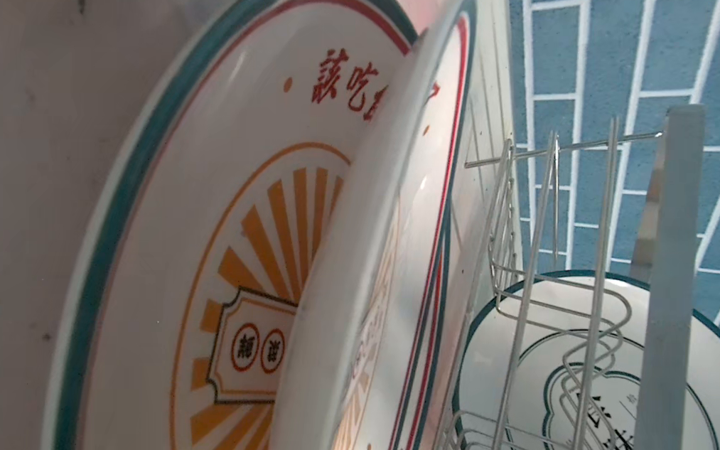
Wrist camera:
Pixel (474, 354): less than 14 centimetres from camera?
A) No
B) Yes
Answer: A)
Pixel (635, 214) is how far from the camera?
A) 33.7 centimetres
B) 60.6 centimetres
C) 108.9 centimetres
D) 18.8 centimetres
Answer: B)
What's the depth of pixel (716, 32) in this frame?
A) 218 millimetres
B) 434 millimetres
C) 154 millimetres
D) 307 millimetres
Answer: B)
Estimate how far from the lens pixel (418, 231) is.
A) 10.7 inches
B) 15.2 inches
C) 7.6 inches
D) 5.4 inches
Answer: C)
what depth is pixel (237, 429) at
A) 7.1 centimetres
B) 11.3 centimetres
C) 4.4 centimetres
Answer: B)
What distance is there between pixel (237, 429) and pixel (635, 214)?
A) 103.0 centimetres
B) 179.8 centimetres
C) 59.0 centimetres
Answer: C)
